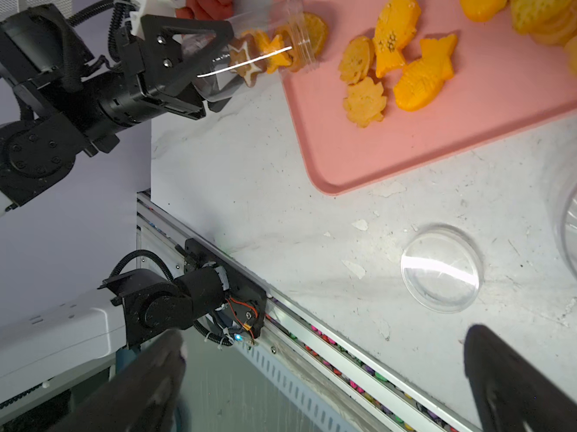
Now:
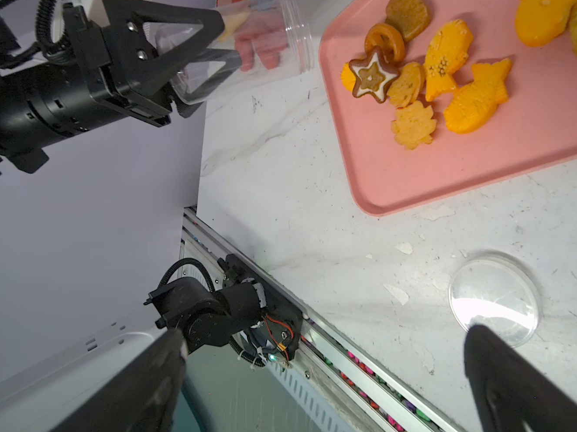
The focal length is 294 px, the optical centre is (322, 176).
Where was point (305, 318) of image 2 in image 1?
[269, 297]
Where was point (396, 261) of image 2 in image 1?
[353, 237]
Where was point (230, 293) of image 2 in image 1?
[191, 279]
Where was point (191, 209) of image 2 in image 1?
[145, 193]
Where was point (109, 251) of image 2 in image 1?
[54, 244]
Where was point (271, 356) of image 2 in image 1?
[237, 336]
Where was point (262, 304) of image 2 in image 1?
[225, 287]
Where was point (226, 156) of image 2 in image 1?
[178, 137]
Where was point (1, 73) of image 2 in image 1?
moved
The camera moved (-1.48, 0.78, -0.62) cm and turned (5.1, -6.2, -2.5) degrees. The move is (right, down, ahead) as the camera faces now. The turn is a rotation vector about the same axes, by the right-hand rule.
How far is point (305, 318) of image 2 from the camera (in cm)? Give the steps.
In image 1: (269, 297)
Lens distortion: small, but non-square pixels can throw off triangulation
Depth ≈ 40.9 cm
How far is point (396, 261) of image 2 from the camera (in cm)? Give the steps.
In image 1: (353, 237)
Lens distortion: small
Corrected for the turn = (353, 237) rotated by (-5.1, 6.2, 2.5) degrees = (383, 268)
Disparity in x = 383 − 396 = -13 px
Pixels from centre = 383 − 322 = 61 px
Depth = (focal length × move right − pixels from centre × move ahead) / disparity = (294 × (-1.48) − 61 × (-0.62)) / (-13) = (-435.12 − (-37.82)) / (-13) = -397.3 / (-13) = 30.6 cm
